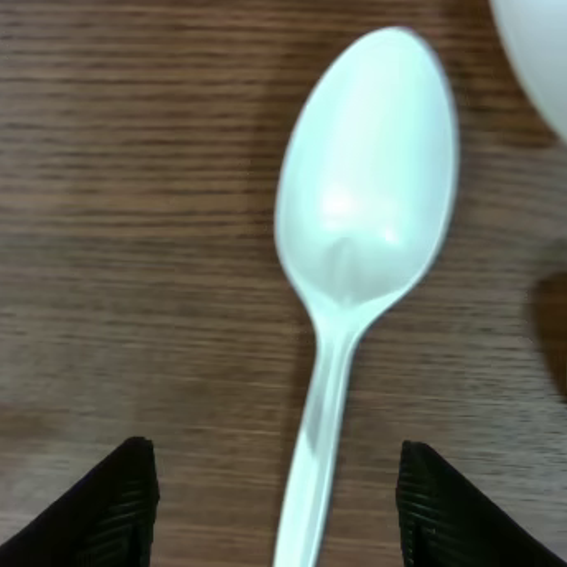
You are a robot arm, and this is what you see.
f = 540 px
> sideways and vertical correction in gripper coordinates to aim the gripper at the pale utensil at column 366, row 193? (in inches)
0.8 inches to the right and 1.5 inches up
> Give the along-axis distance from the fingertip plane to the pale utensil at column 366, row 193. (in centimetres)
3.8 centimetres
